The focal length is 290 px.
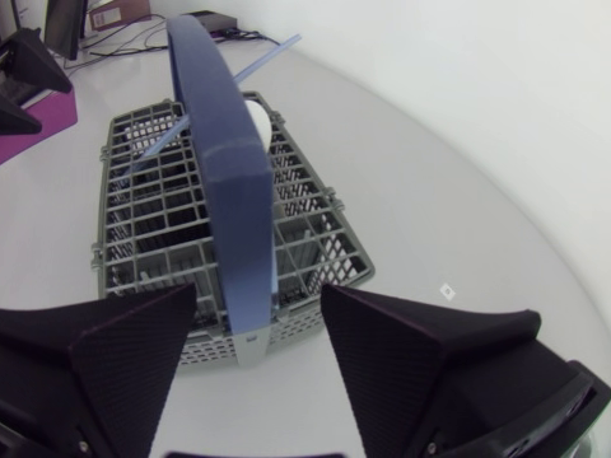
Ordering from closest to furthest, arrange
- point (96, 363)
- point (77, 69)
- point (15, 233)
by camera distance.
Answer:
point (96, 363) → point (15, 233) → point (77, 69)

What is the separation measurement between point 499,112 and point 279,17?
62.2 centimetres

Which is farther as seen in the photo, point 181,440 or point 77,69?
point 77,69

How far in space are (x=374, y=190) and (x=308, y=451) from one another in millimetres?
309

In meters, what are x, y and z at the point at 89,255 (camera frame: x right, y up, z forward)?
(-0.233, -0.032, 0.251)

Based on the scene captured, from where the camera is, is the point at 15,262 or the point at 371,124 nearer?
the point at 15,262

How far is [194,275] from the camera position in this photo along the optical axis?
0.470 feet

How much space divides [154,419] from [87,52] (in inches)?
44.45

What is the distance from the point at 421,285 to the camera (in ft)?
0.970

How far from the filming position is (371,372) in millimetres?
78

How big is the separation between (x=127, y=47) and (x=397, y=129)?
33.40 inches

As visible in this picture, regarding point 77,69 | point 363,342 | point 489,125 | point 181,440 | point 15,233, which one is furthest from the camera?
point 77,69

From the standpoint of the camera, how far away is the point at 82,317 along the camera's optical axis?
0.147ft

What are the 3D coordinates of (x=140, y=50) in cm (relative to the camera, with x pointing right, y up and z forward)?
(-46.4, 52.6, 62.4)

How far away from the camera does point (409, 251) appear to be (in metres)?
0.321

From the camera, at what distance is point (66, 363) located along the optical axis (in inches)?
1.26

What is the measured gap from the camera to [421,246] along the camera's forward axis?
0.328 m

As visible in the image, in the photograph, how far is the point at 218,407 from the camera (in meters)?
0.196

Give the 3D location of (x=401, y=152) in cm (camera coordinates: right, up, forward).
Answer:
(15.9, 12.1, 44.0)

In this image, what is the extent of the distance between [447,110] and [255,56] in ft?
1.553

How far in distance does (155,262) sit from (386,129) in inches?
17.60

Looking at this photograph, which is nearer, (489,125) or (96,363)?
(96,363)

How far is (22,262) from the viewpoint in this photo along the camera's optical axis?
221 mm
